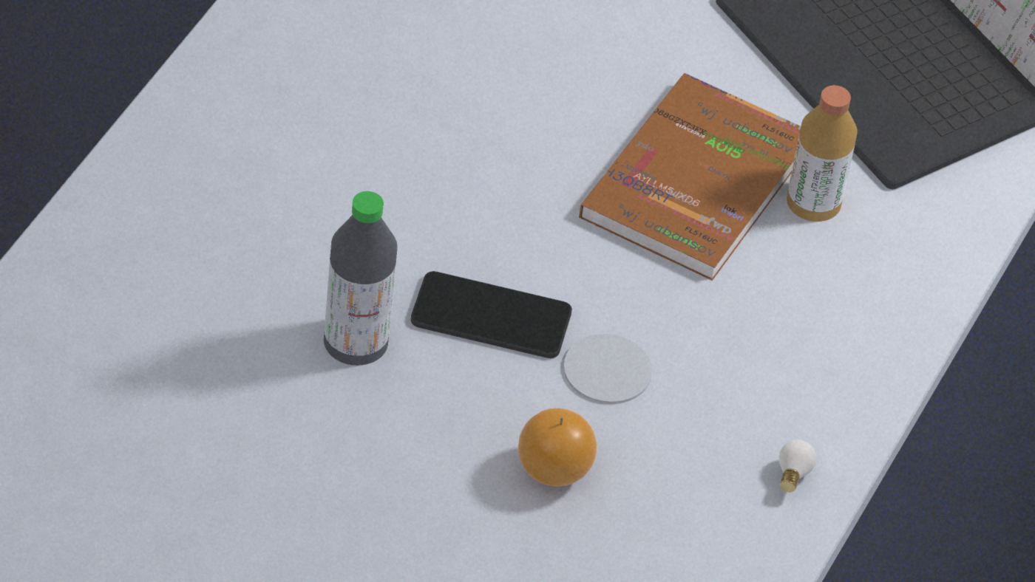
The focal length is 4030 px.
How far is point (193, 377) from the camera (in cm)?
397.1
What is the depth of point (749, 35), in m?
4.345
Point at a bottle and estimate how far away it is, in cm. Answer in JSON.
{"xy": [823, 157], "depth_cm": 411.0}
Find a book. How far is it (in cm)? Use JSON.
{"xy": [695, 176], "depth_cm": 418.1}
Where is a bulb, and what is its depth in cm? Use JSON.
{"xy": [795, 463], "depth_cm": 392.6}
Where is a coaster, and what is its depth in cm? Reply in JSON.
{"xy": [608, 368], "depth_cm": 401.9}
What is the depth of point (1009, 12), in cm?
432.9
